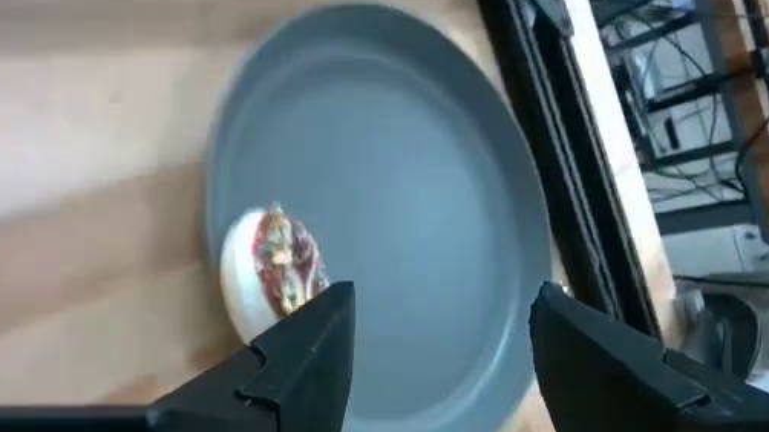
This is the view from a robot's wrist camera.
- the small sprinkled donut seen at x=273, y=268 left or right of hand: Left.
